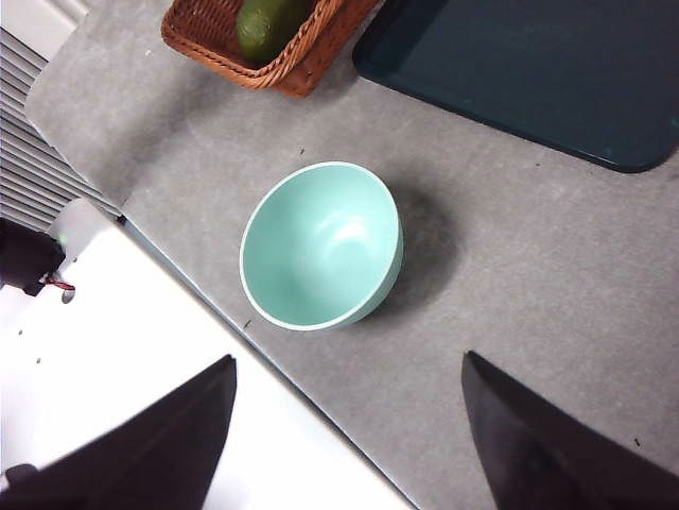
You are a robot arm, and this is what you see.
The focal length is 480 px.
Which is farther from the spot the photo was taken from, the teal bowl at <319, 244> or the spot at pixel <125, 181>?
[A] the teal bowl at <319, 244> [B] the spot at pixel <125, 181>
B
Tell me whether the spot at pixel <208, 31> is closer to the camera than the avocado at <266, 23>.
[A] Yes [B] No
B
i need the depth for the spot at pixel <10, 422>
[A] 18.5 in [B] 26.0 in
A
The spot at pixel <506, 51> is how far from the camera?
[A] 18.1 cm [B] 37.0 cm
B
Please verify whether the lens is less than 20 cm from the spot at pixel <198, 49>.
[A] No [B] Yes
A
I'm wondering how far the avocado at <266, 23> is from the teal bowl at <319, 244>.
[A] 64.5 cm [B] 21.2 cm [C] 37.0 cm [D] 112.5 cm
B
